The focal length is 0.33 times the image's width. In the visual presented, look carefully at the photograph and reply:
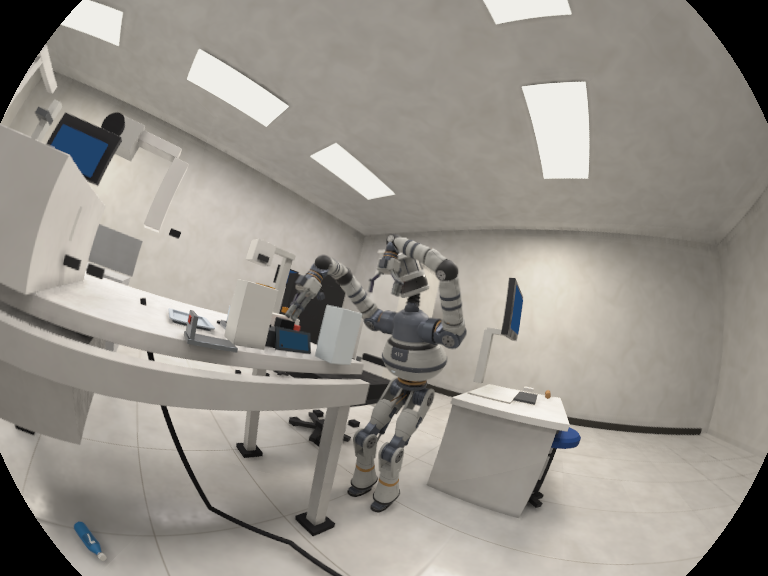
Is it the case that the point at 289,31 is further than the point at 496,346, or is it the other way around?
the point at 496,346

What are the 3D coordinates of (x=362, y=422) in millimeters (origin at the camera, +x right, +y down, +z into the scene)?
(-213, 1330, 2240)

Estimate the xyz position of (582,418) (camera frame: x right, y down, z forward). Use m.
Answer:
(3.206, 2.108, 2.779)

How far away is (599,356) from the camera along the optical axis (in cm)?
291.0

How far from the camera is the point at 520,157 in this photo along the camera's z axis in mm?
2561

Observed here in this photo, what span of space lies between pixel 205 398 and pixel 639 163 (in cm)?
404.8

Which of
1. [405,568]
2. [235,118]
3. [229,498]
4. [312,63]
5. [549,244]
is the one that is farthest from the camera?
[549,244]

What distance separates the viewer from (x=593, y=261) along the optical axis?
3.313 meters

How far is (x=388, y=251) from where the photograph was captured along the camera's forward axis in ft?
3.384

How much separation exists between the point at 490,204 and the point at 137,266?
19.807 ft

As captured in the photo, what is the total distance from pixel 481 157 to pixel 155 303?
3.518m

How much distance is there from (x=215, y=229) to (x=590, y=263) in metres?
6.712

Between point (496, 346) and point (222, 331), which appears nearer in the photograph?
point (222, 331)

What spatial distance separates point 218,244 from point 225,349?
4390 mm

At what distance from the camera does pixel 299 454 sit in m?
1.348

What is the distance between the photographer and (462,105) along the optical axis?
2.090m

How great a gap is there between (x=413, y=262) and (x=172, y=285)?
4288mm

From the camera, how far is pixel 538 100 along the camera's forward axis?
5.354 feet

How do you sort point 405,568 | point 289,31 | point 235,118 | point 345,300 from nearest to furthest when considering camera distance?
point 405,568
point 289,31
point 235,118
point 345,300

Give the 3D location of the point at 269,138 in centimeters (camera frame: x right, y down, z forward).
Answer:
(-181.2, -236.6, 321.0)

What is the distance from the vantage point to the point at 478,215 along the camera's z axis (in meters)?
4.332

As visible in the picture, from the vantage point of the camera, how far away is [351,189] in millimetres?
4513
